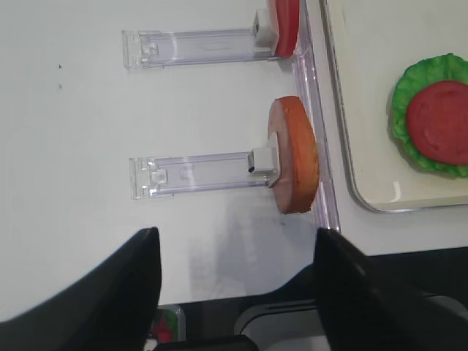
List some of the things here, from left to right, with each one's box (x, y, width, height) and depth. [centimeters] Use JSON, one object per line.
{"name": "clear plastic rail", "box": [123, 29, 153, 40], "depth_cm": 35.5}
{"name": "clear plastic rail", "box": [129, 152, 139, 48], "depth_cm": 33.1}
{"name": "orange toy patty", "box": [268, 96, 52, 118], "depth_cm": 25.0}
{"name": "red toy tomato slice", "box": [275, 0, 25, 58], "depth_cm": 29.2}
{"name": "cream plastic tray", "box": [322, 0, 146, 212], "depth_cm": 37.3}
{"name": "green toy lettuce", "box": [392, 53, 76, 124], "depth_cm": 34.7}
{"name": "red toy tomato slice", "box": [407, 80, 61, 85], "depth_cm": 33.2}

